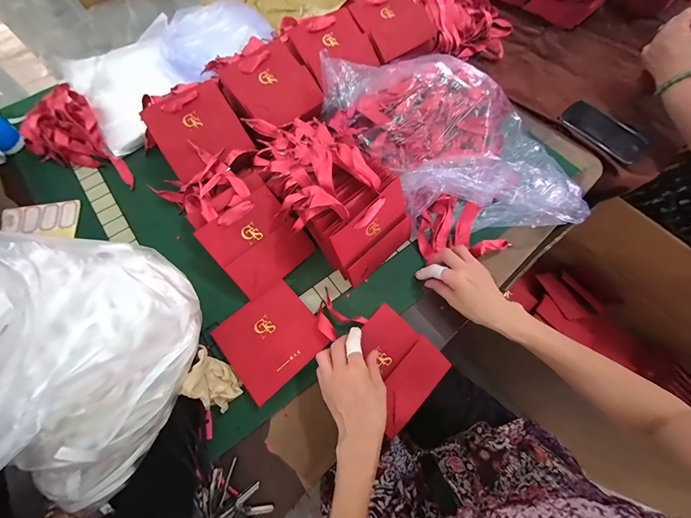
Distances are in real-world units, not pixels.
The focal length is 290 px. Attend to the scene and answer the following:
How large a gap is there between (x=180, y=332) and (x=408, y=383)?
1.057 feet

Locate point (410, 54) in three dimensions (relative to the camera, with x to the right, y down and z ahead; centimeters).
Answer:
(13.3, -41.7, 60.0)

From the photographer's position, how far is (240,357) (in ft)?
1.452

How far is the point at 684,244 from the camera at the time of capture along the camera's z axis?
60.3 cm

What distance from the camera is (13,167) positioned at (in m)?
0.575

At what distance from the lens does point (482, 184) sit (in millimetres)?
422

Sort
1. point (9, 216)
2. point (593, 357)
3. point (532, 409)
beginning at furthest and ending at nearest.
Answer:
point (532, 409), point (9, 216), point (593, 357)

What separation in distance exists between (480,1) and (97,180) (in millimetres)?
955

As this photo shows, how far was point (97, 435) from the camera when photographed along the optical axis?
31.2 cm

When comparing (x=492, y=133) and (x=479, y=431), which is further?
(x=492, y=133)

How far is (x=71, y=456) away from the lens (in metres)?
0.281

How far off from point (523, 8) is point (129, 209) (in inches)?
40.57

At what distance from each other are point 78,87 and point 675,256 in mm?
1303

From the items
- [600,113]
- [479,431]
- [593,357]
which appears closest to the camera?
[593,357]

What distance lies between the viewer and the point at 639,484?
27.75 inches

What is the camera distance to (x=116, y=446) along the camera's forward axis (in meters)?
0.313

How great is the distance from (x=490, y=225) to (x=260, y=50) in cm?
53.1

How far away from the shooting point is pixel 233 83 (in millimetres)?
531

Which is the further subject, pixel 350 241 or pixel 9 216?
pixel 9 216

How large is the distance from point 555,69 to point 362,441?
831 mm

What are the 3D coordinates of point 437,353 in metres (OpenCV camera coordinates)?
(0.139, 0.143, 0.444)

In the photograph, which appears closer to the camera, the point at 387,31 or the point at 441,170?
the point at 441,170

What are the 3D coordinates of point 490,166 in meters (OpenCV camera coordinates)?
(0.219, -0.139, 0.443)
